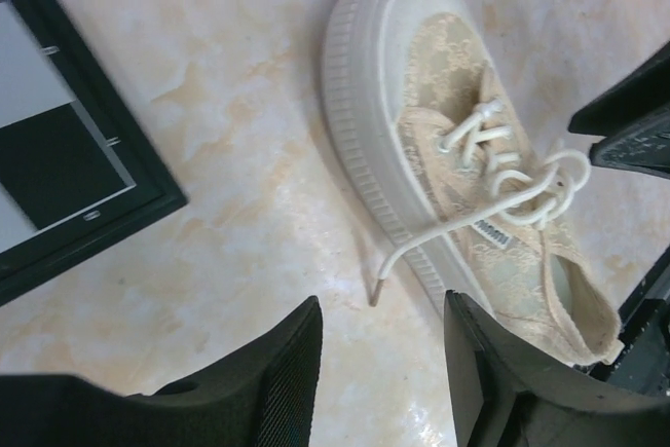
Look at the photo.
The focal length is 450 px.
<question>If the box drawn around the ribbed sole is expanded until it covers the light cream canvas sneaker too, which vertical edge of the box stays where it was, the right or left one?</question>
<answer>Left</answer>
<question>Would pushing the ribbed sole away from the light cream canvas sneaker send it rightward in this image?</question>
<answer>No</answer>
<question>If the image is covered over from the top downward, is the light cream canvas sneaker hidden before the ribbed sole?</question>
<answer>No</answer>
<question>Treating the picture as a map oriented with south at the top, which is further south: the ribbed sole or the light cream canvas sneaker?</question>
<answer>The ribbed sole</answer>
